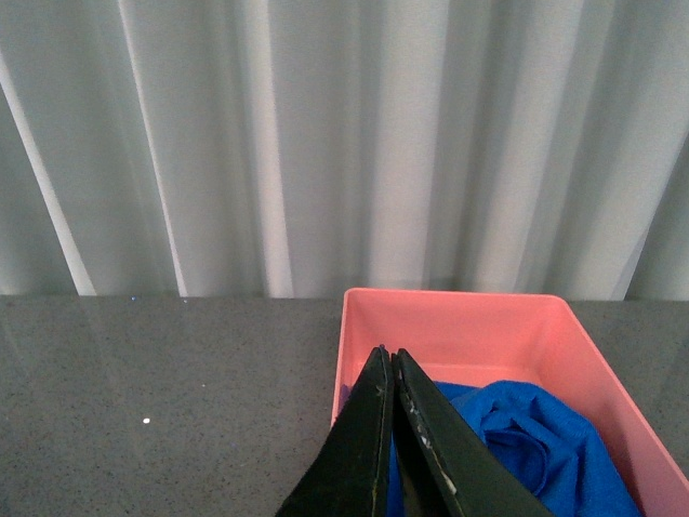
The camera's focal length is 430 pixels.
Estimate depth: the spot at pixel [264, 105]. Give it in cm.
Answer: I'd say 53cm.
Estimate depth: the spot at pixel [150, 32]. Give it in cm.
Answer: I'd say 49cm.
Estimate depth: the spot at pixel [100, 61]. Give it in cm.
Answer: I'd say 53cm.
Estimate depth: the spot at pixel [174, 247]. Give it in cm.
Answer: I'd say 62cm.
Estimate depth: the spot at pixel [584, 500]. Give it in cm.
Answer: I'd say 32cm.
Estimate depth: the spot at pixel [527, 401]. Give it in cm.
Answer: I'd say 35cm.
